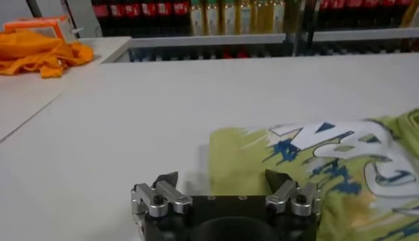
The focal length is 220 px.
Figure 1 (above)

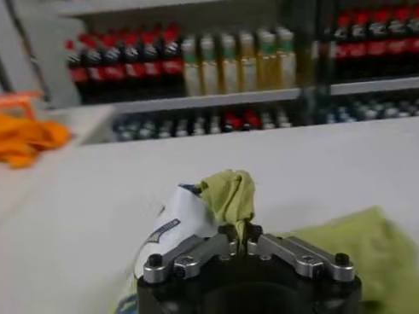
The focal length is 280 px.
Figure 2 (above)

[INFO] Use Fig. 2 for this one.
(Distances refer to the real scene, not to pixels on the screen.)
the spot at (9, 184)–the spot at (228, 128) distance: 0.795 metres
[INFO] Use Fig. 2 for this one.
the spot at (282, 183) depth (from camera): 0.431 metres
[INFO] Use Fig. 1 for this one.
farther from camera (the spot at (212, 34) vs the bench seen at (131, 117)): the spot at (212, 34)
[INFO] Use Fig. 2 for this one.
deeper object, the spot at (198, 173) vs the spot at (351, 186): the spot at (198, 173)
